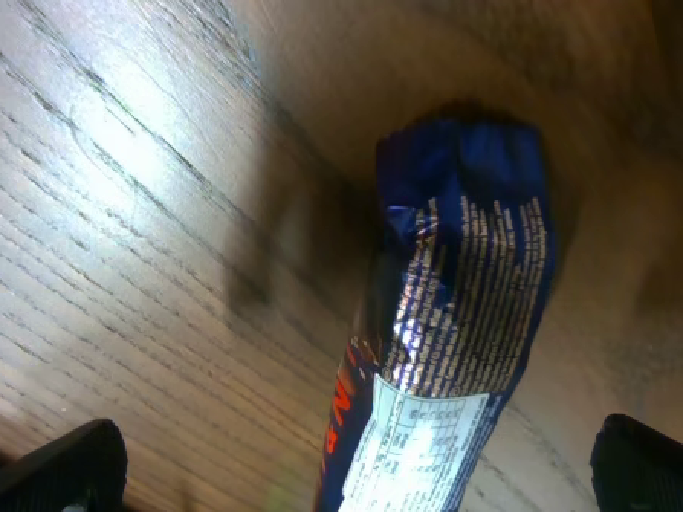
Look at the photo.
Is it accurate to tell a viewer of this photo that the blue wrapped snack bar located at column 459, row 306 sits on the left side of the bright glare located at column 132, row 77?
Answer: no
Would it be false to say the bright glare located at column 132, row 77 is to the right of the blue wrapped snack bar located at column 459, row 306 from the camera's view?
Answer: yes
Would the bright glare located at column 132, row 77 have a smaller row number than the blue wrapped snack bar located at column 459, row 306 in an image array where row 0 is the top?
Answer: yes
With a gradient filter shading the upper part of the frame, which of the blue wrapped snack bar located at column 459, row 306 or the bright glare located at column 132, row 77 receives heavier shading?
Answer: the bright glare
